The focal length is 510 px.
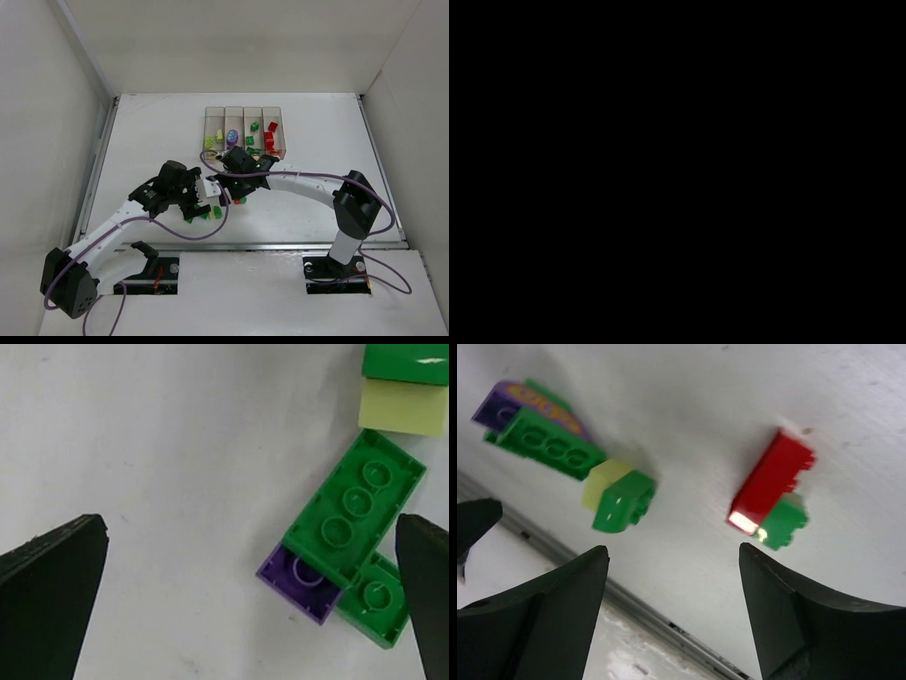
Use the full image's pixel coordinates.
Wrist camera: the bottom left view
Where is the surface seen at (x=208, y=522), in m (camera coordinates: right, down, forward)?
(-0.007, 0.005, 0.256)

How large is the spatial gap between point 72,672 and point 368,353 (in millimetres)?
135

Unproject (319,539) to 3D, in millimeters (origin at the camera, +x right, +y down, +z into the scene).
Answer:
(37, 11, 198)

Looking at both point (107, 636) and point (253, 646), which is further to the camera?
point (107, 636)

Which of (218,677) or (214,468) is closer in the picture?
(214,468)

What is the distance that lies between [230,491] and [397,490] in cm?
8.0

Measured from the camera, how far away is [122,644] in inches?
11.46

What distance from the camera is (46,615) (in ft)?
0.383

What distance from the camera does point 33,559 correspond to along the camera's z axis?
0.369ft

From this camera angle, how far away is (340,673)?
25.1cm

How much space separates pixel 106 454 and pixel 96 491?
2.1 centimetres

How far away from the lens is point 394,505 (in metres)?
0.203

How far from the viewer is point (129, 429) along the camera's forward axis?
0.850 ft

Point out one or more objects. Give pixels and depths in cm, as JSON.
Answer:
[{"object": "long green brick", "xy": [355, 507], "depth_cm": 20.4}, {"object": "purple brick", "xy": [298, 581], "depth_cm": 19.9}]

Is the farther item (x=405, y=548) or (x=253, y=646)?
(x=253, y=646)

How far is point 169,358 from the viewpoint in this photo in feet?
0.797

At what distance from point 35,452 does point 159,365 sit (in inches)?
3.46

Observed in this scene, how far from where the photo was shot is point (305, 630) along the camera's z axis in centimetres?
25.2
